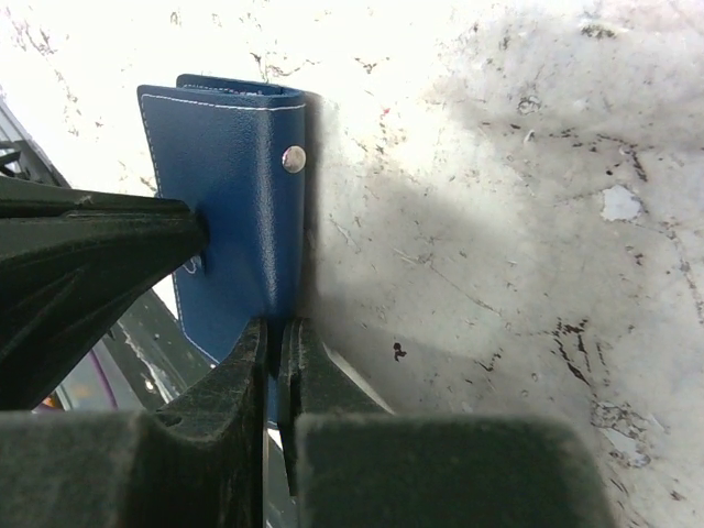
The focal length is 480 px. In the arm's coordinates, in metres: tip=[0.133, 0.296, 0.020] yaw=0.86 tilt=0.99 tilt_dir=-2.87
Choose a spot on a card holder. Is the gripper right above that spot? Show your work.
Card holder: at (224, 125)
Spot straight below the gripper: (311, 315)
Error right in the image ≈ -0.010 m
Error up in the image ≈ 0.060 m
Image right, in the arm's axes = (cos(yaw), sin(yaw)) = (cos(0.86), sin(0.86)) = (0.652, 0.758)
Image up, in the arm's axes = (-sin(yaw), cos(yaw)) = (-0.758, 0.652)
Move = error right × image right + error up × image up = -0.010 × (0.652, 0.758) + 0.060 × (-0.758, 0.652) = (-0.052, 0.032) m
New position = tip + move = (0.133, 0.296) + (-0.052, 0.032) = (0.081, 0.328) m
Distance to move = √((-0.052)² + 0.032²) = 0.061 m
Lined up (within 0.02 m)? 0.061 ≥ 0.02, so no
